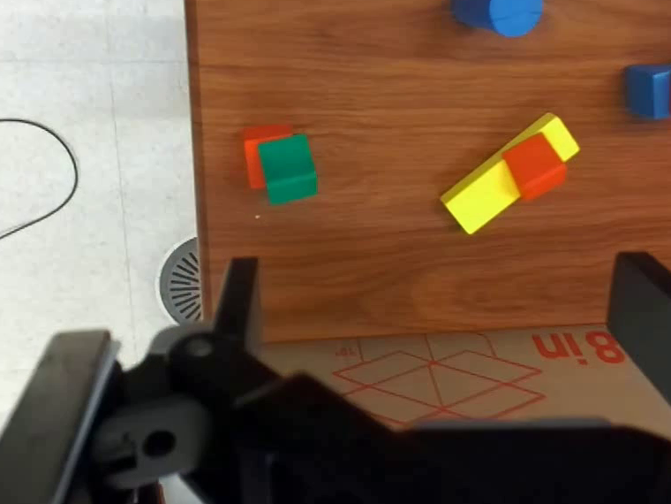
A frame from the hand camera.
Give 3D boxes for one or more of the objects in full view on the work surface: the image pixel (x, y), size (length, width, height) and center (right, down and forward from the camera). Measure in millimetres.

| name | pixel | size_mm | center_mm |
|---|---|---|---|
| yellow block | [489, 189] | [90, 35, 16] | [112, -53, 425] |

